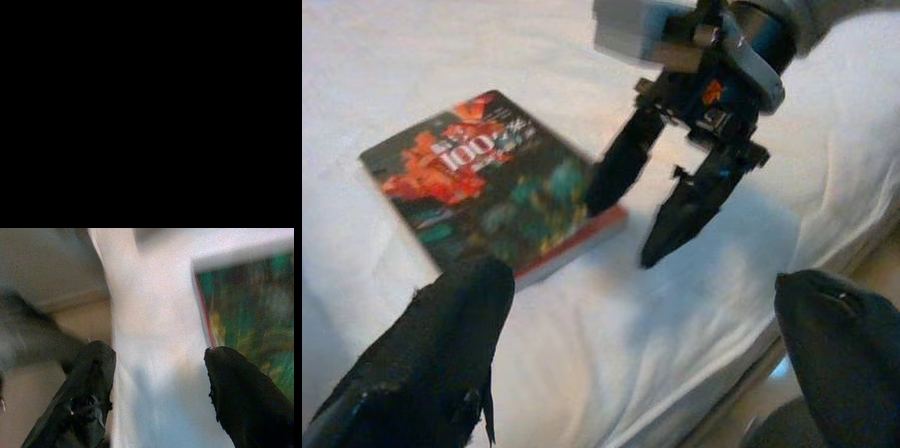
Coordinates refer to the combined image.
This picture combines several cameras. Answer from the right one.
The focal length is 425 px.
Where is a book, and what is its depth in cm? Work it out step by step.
Location: (490, 186)
Endpoints: (417, 241), (564, 139)
Size in the image = √((564 - 417)² + (241 - 139)²) = 179 px
True size ≈ 14.7 cm
Distance = focal length × true size / size in the image = 425 × 14.7 / 179 = 34.9 cm
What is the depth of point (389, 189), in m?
0.344
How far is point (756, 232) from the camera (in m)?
0.366
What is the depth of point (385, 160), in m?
0.366
